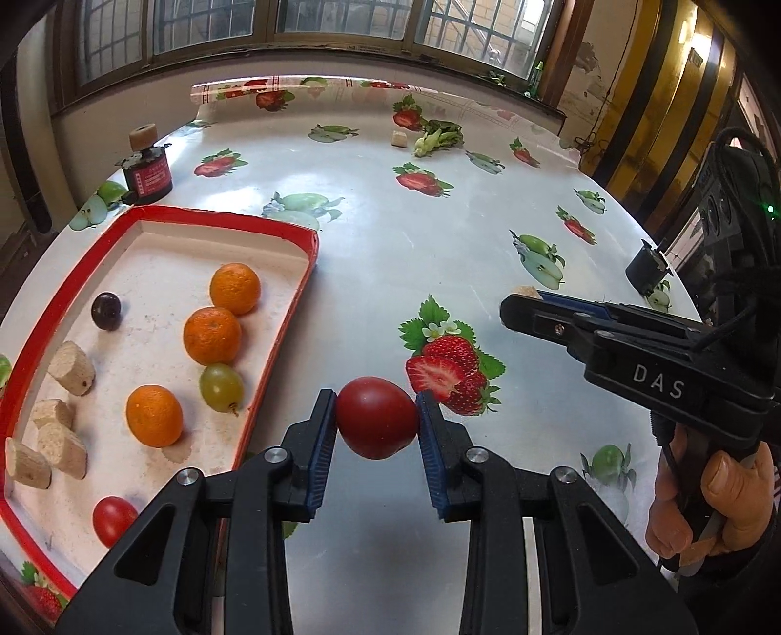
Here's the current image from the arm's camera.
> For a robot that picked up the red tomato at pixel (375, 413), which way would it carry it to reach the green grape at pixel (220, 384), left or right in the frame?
left
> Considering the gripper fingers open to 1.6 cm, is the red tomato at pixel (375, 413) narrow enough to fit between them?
no
